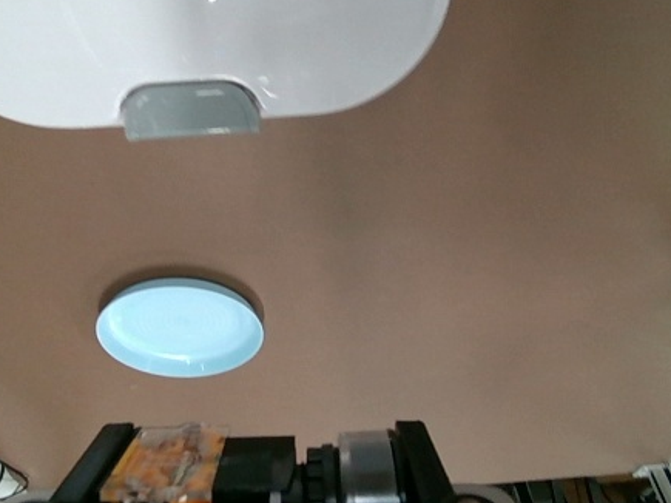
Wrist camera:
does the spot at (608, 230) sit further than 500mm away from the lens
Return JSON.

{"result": true}

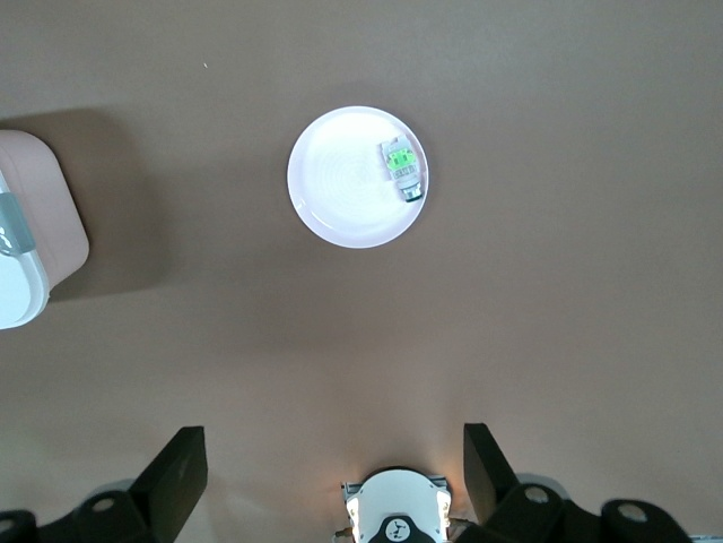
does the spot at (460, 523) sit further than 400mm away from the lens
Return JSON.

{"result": true}

